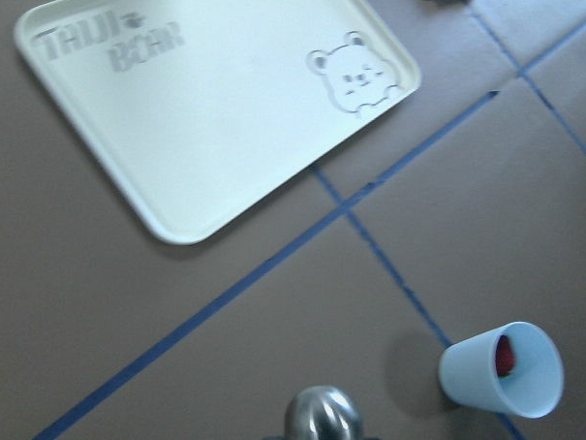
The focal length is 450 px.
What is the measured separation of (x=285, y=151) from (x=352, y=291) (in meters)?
0.147

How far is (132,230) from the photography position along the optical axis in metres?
0.364

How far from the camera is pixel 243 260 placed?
389 mm

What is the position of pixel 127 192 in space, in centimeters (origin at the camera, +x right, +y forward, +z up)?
(-13.7, 37.2, 2.3)

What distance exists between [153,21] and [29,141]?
0.164 meters

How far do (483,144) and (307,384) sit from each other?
0.350 metres

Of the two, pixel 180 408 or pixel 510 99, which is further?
pixel 510 99

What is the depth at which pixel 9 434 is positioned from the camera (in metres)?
0.295

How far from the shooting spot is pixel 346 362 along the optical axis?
1.292 feet

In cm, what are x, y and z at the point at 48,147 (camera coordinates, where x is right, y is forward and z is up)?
(-19.6, 36.0, 5.8)

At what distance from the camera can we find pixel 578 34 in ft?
2.229

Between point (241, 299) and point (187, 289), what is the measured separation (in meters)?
0.046

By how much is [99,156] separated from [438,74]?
39.5 centimetres

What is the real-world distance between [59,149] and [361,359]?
0.310m

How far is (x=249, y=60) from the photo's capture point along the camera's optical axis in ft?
1.485

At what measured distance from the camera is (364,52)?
20.08 inches

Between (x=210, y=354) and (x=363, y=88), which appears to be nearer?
(x=210, y=354)

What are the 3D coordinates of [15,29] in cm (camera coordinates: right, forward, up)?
(-23.4, 37.9, 16.1)

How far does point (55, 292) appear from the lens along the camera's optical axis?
33.1 centimetres

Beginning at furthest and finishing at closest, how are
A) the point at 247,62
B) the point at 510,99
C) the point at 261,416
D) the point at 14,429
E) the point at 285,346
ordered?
the point at 510,99
the point at 247,62
the point at 285,346
the point at 261,416
the point at 14,429

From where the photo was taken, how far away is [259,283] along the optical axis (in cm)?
38.8

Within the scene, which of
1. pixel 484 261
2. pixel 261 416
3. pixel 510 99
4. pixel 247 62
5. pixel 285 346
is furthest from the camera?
pixel 510 99
